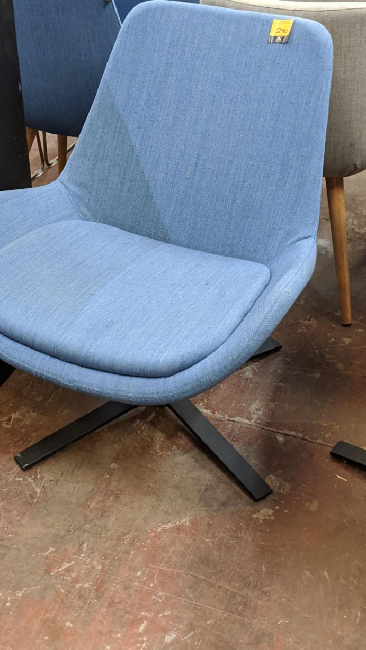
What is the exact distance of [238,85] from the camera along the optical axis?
149 cm

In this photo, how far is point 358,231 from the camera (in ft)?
8.17

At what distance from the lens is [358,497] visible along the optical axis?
1.57m

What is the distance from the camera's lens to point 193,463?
163cm

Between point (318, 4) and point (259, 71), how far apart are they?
0.29m

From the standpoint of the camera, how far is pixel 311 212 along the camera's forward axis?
1430 mm

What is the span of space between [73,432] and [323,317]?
83cm

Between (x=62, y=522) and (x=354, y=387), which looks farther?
(x=354, y=387)

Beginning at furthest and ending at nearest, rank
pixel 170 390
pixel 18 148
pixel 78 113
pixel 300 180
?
pixel 78 113 → pixel 18 148 → pixel 300 180 → pixel 170 390

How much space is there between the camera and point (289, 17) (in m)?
1.49

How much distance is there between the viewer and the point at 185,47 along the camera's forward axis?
1.52m

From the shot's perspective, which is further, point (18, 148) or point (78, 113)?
point (78, 113)

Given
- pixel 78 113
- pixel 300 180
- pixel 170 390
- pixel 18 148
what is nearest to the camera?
pixel 170 390

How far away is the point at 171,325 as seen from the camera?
1.27 metres

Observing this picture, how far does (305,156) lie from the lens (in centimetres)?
143

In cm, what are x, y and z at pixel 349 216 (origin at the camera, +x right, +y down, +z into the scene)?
(59, -39, 258)

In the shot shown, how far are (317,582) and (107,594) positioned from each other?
39 centimetres

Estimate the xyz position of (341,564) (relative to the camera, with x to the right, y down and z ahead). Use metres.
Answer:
(0.30, 0.46, 1.44)

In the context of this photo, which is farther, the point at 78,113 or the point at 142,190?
the point at 78,113

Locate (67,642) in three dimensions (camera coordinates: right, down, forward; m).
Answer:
(-0.20, 0.55, 1.30)

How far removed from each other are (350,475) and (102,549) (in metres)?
0.56

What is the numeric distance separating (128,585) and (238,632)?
0.22 meters

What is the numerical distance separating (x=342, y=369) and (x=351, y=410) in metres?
0.15
